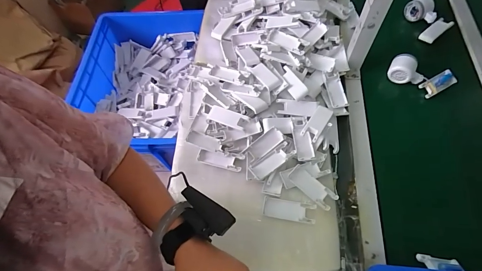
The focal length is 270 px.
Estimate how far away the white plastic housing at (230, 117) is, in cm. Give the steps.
Opposite edges: (211, 108), (248, 121)
Physical size ≈ 9.2 cm
Size in the image = √((248 - 211)² + (121 - 108)²) = 39 px
Distance = focal length · physical size / size in the image = 270 · 9.2 / 39 = 63.7 cm
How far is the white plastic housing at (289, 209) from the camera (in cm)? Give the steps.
Opposite edges: (263, 211), (315, 220)
Physical size ≈ 10.7 cm
Size in the image = √((315 - 263)² + (220 - 211)²) = 53 px
Distance = focal length · physical size / size in the image = 270 · 10.7 / 53 = 54.5 cm
